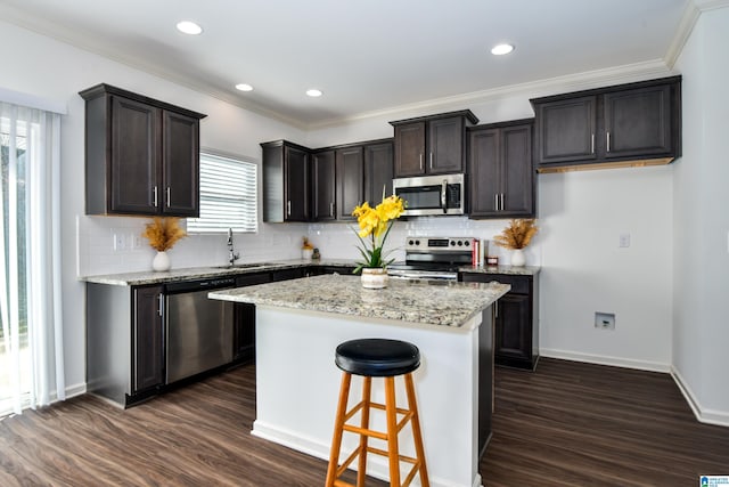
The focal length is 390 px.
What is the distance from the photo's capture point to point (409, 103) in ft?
15.2

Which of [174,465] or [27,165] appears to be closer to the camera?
[174,465]

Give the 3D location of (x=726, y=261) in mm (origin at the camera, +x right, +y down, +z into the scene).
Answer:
(2304, 116, 2510)

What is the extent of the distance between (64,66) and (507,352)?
14.3ft

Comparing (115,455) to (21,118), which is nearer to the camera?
(115,455)

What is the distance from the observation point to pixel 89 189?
308 centimetres

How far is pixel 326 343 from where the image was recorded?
2203mm

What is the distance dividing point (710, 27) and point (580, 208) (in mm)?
1660

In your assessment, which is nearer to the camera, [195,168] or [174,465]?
[174,465]

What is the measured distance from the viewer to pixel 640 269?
361cm

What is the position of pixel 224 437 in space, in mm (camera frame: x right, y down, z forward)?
(-859, 1193, 2426)

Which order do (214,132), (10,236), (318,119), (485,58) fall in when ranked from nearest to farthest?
(10,236) < (485,58) < (214,132) < (318,119)

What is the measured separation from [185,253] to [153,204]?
76cm

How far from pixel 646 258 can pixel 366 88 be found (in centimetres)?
315

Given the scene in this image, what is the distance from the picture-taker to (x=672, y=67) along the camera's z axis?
3422 mm

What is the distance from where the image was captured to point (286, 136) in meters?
5.23

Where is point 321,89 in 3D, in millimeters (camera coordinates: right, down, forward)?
(-452, -1626, 4164)

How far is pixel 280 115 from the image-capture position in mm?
5035

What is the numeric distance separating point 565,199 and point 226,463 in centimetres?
365

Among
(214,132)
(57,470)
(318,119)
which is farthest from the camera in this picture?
(318,119)

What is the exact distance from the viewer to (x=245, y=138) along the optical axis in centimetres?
458

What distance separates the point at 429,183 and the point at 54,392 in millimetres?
3716

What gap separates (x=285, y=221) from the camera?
186 inches
